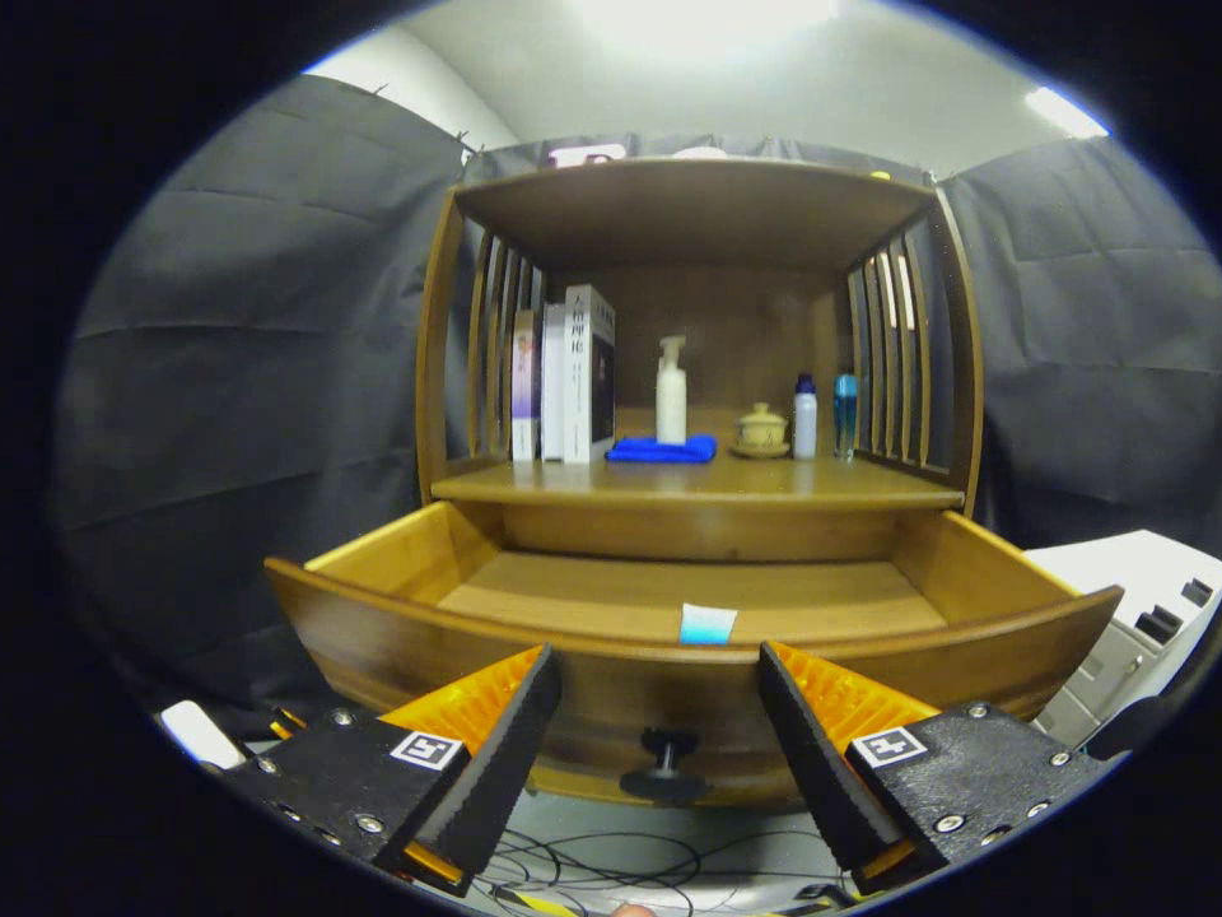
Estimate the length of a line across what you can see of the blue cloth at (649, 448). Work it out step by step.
Real span ≈ 14.1 cm
Opposite edges: (611, 448), (716, 448)
Apparent span = 716 - 611 = 105 px
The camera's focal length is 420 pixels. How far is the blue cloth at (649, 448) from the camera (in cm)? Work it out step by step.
Depth = focal length × real span / apparent span = 420 × 14.1 / 105 = 56.4 cm
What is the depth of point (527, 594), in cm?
38.8
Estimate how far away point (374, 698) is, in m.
0.186
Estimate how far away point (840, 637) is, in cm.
30.8
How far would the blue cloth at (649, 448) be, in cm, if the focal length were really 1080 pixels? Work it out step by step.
Depth = focal length × real span / apparent span = 1080 × 14.1 / 105 = 145.0 cm
